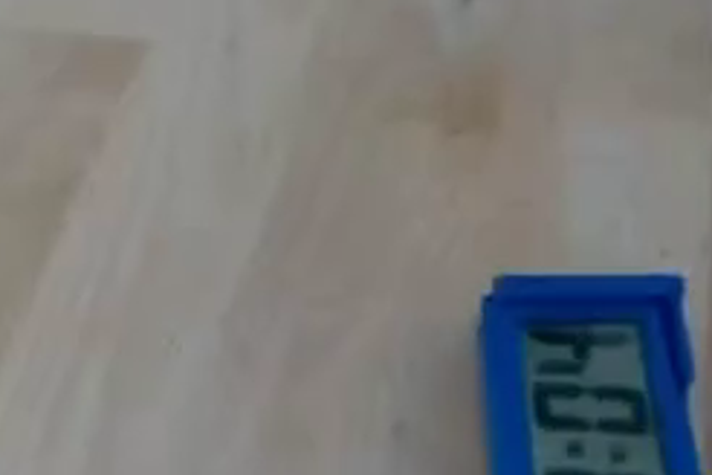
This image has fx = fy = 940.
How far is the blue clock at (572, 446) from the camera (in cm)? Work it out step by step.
Physical size ≈ 3.4 cm
Opposite edges: (486, 453), (694, 437)
Size in pixels = sqrt((694 - 486)^2 + (453 - 437)^2) = 209 px
Distance from the camera = focal length * physical size / size in pixels = 940 * 3.4 / 209 = 15.3 cm
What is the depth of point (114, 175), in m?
0.223
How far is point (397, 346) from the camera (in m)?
0.189
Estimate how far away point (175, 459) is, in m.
0.182
